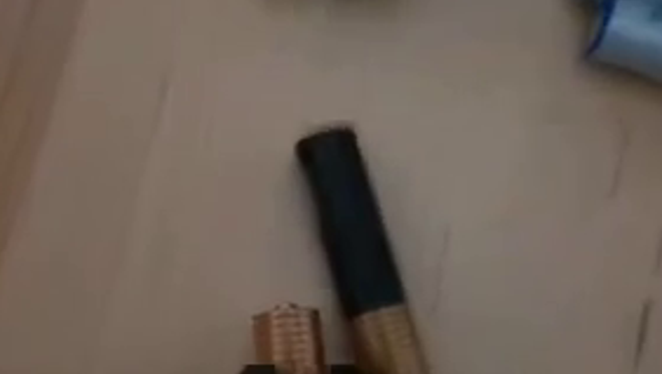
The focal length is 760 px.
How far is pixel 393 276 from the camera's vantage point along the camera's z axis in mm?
114

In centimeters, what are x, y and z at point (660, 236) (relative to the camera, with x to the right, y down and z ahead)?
(5.1, 0.8, 12.6)

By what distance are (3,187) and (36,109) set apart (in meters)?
0.014

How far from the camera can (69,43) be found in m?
0.128

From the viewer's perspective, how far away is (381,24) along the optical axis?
0.437 ft

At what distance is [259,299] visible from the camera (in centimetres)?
11.8

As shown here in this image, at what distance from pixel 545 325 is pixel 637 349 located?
14 mm

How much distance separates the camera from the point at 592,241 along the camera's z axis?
0.125m

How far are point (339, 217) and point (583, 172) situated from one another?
0.134ft

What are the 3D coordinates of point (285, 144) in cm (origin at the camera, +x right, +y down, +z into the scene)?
(-0.8, -0.7, 12.6)

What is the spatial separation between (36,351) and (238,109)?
0.051 meters

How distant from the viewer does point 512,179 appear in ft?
0.416

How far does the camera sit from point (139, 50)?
128 millimetres

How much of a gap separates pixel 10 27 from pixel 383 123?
6.6cm

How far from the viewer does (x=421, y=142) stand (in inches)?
5.02

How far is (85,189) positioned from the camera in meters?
0.121

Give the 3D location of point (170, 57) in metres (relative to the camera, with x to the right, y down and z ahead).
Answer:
(-0.027, -0.022, 0.128)

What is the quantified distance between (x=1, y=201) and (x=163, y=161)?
0.090 feet
